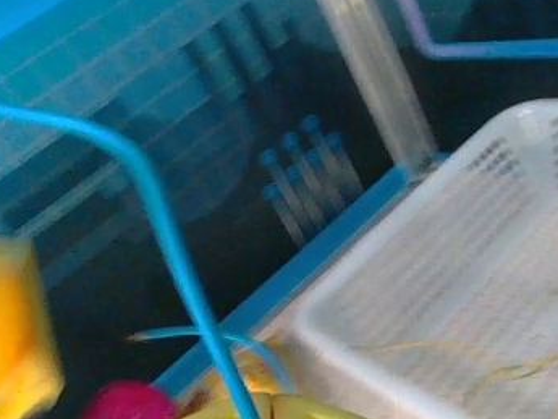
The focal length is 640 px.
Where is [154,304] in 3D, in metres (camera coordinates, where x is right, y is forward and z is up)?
(-0.145, 0.739, -0.111)

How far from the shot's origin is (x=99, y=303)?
0.704 metres

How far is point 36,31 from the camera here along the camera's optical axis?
2.017ft

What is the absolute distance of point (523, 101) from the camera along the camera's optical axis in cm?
70.0

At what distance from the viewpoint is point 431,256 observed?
1.980 ft

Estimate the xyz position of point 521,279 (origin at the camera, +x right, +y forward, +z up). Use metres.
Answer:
(0.225, 0.594, -0.065)

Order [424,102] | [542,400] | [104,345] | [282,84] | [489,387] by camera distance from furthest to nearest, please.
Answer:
[424,102] > [282,84] > [104,345] > [489,387] > [542,400]

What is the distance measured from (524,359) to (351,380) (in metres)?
0.158

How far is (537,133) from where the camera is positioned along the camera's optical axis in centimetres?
63.8

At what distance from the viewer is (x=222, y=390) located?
59.5 cm

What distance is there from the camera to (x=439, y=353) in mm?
570

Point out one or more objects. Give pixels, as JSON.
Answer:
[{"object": "thin blue cable", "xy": [180, 251]}]

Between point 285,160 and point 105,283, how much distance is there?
26.3cm

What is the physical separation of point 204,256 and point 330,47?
30.4 centimetres

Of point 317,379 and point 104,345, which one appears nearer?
point 317,379

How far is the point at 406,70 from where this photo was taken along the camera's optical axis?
32.04 inches

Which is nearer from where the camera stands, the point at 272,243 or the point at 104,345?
the point at 104,345

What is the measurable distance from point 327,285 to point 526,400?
0.181 metres
